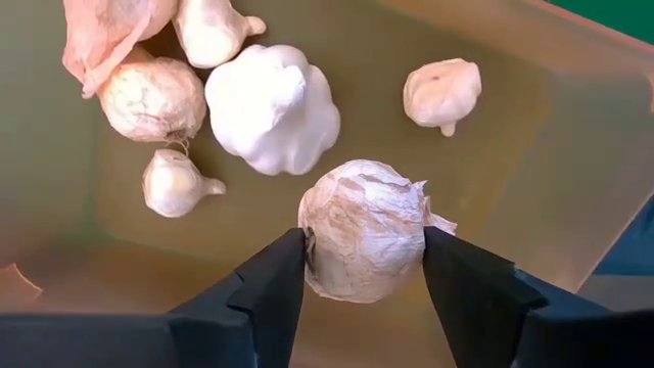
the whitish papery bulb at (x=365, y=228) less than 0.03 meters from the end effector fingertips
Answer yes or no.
yes
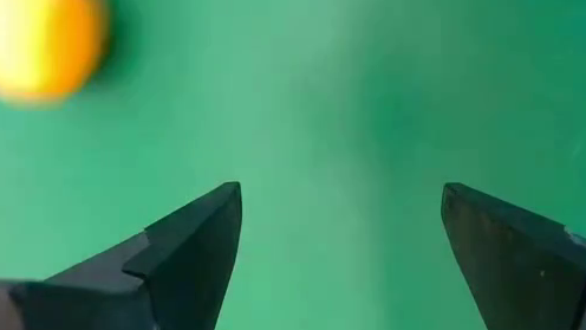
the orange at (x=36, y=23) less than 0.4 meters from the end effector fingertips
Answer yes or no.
yes
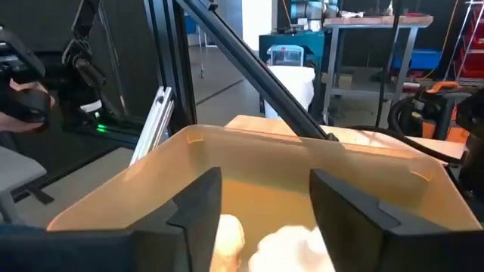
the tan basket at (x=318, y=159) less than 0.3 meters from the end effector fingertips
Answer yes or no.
yes
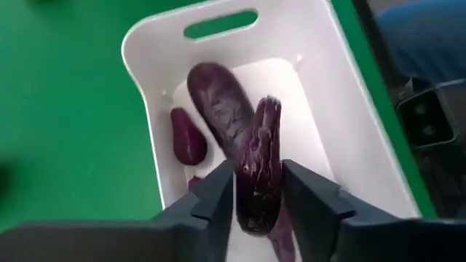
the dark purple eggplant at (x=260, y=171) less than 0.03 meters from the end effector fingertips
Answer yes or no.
yes
